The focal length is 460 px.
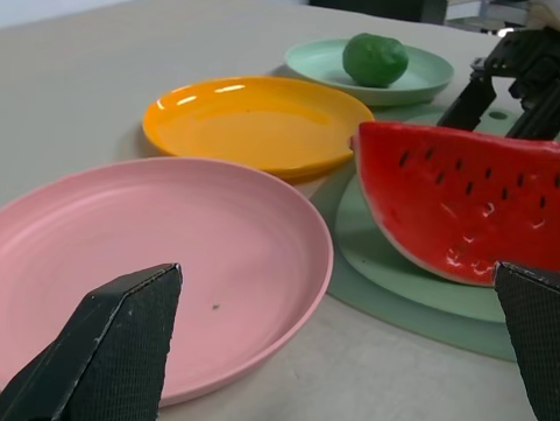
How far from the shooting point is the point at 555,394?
0.075 meters

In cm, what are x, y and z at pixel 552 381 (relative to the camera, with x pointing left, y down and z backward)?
(-4.8, 3.0, -7.6)

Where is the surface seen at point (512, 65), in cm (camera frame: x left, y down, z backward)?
(-16.2, -10.1, -31.8)

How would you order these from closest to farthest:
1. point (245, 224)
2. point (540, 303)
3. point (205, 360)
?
1. point (540, 303)
2. point (205, 360)
3. point (245, 224)

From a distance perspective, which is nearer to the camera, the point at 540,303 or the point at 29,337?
the point at 540,303

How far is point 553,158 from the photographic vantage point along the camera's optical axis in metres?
0.223

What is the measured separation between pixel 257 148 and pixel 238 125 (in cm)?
5.0

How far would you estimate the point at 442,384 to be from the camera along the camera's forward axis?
198mm

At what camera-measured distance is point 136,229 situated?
0.923ft

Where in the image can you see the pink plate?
[99,260]

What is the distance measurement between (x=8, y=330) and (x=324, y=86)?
34.1 cm

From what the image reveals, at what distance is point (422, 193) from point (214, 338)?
12.6 centimetres

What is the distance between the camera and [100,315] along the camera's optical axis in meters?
0.070

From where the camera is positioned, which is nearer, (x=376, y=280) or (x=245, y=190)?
(x=376, y=280)

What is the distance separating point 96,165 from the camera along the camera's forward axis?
1.160ft

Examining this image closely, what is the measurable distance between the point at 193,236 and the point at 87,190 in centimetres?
8.3

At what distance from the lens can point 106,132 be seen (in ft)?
1.312

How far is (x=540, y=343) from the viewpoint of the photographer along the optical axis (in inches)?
3.16
